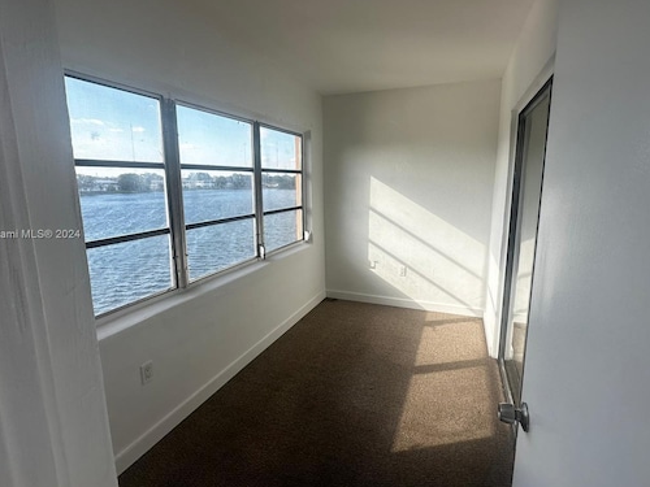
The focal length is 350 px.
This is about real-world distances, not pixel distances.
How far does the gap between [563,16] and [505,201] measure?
6.66 ft

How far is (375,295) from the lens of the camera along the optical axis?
13.9ft

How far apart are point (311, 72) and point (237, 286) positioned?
2010 millimetres

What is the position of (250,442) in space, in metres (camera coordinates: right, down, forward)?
(-0.42, 1.14, 2.04)

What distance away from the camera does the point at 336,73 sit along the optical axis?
316cm

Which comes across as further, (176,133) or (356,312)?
(356,312)

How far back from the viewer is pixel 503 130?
300 centimetres

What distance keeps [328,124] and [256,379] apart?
2817 mm

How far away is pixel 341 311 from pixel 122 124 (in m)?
2.86

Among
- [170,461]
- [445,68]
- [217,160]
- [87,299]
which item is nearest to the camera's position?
[87,299]

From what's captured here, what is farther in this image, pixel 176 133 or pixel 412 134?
pixel 412 134

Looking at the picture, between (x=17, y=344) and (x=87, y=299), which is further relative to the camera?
(x=87, y=299)

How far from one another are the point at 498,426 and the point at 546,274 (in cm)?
164

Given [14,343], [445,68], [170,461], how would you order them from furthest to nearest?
[445,68], [170,461], [14,343]

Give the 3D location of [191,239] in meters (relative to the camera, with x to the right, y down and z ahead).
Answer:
(-0.87, -0.03, 2.32)

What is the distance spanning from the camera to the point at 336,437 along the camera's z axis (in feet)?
6.81

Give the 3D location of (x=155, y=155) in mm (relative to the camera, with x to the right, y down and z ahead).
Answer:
(-972, -511, 2018)

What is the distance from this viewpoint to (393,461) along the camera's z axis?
6.23ft

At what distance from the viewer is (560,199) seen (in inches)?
33.0

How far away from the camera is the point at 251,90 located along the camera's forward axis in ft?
8.80

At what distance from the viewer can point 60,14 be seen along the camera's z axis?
1419 mm

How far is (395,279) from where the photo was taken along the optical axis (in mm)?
4093

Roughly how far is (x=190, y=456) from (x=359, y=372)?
1.29m
